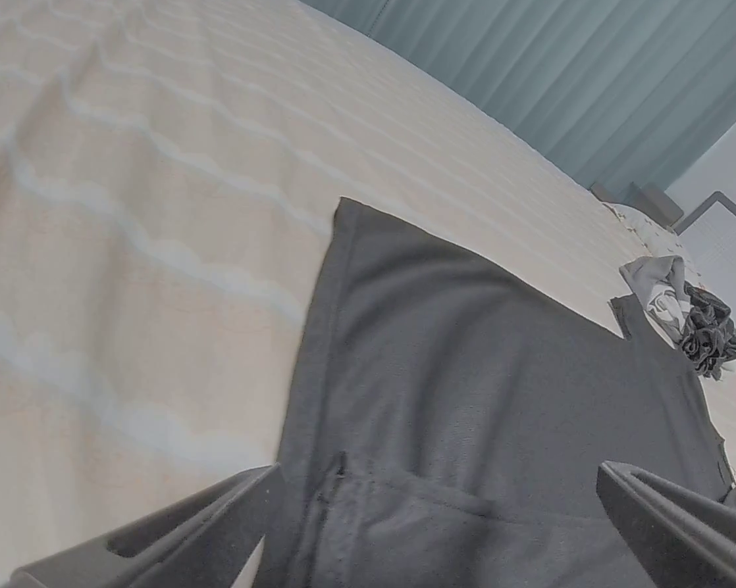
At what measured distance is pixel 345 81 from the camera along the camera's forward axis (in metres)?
0.481

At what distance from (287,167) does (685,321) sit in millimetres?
733

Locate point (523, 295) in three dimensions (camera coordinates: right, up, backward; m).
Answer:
(0.142, -0.001, -0.291)

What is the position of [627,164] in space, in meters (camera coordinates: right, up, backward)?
(1.325, 0.708, -1.394)

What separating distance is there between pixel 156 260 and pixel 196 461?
95 mm

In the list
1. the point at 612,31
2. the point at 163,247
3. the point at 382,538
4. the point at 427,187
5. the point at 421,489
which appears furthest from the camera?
the point at 612,31

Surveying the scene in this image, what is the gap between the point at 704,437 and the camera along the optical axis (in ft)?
1.023

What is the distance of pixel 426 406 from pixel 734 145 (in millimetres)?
2136

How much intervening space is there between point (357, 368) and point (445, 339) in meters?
0.067

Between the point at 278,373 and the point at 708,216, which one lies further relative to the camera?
the point at 708,216

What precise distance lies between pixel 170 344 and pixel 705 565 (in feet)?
0.573

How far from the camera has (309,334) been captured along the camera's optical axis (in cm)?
16.6

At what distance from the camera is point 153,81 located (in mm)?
249

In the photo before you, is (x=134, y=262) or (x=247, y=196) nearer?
(x=134, y=262)

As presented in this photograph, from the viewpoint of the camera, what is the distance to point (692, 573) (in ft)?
0.108

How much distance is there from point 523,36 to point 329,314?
160.4 centimetres

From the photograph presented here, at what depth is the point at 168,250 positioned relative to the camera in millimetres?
161

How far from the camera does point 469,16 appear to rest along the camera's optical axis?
113.2cm

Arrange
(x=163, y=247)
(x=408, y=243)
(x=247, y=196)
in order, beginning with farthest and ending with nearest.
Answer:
1. (x=408, y=243)
2. (x=247, y=196)
3. (x=163, y=247)

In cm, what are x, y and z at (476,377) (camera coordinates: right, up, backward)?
(6.5, -5.1, -19.6)

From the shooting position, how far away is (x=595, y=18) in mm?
1004

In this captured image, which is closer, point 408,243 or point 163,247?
point 163,247

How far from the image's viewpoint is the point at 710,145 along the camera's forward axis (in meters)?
1.171
